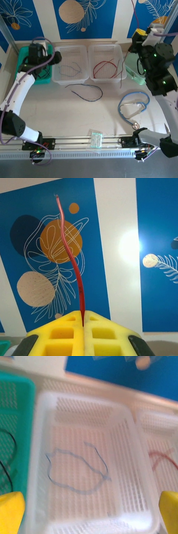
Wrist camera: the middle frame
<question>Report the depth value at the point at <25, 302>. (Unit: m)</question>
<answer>approx. 0.640 m</answer>
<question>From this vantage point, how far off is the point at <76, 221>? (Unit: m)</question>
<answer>approx. 0.500 m</answer>
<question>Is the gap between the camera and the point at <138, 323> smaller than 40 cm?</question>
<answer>no</answer>
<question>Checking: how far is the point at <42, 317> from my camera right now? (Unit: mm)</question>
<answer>approx. 656 mm</answer>
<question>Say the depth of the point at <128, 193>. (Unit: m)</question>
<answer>approx. 0.455 m</answer>
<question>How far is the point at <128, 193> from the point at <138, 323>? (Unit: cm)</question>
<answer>approx. 48.7 cm</answer>
